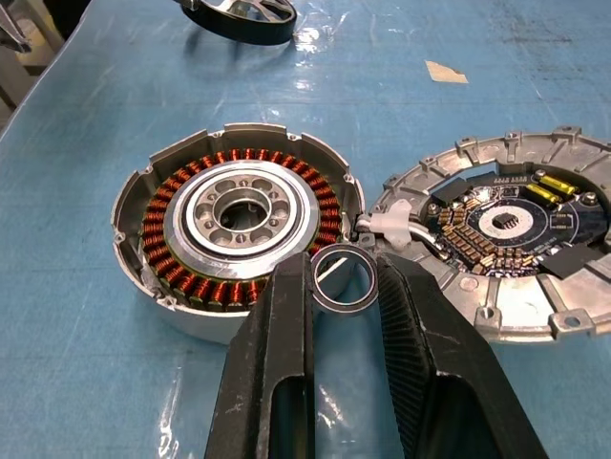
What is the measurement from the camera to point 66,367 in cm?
14.1

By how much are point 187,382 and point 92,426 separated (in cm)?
3.4

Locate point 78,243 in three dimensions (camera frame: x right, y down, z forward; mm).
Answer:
(-103, 6, 174)

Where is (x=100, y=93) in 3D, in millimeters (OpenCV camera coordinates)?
(-131, -90, 246)

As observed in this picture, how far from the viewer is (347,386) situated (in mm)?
138

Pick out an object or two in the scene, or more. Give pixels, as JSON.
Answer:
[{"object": "small metal ring", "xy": [344, 280]}, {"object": "short white wire", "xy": [421, 232]}]

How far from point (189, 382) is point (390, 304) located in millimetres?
91

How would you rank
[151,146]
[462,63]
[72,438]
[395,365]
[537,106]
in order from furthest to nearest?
[462,63]
[537,106]
[151,146]
[72,438]
[395,365]

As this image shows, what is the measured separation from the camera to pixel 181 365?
142 mm

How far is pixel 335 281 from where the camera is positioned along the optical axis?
0.439 feet

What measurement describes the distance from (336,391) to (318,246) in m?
0.053

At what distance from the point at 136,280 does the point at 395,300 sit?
0.083 metres

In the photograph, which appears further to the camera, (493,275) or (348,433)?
(348,433)

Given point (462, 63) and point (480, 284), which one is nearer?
point (480, 284)

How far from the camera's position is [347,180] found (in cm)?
15.7

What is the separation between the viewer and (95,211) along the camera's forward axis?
0.185 m

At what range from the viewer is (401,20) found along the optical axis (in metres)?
0.316

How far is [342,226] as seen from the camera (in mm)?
148
